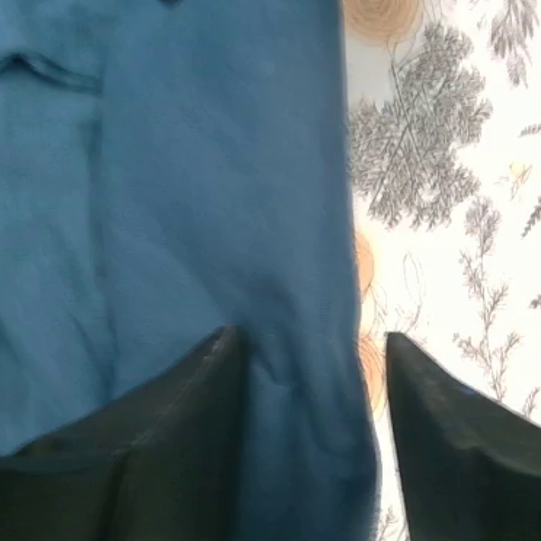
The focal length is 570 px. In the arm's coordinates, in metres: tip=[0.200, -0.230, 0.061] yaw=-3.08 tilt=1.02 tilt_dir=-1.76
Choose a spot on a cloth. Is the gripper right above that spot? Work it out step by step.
Cloth: at (103, 167)
Spot straight below the gripper: (311, 343)
Error right in the image ≈ -0.052 m
Error up in the image ≈ 0.048 m
Image right, in the arm's axes = (cos(yaw), sin(yaw)) = (cos(-3.08), sin(-3.08)) = (-0.998, -0.062)
Image up, in the arm's axes = (-sin(yaw), cos(yaw)) = (0.062, -0.998)
Move = error right × image right + error up × image up = -0.052 × (-0.998, -0.062) + 0.048 × (0.062, -0.998) = (0.055, -0.045) m
Goal = tip + move = (0.200, -0.230) + (0.055, -0.045) = (0.255, -0.275) m
Distance to move = √(0.055² + (-0.045)²) = 0.071 m
Lined up (within 0.02 m)? 0.071 ≥ 0.02, so no
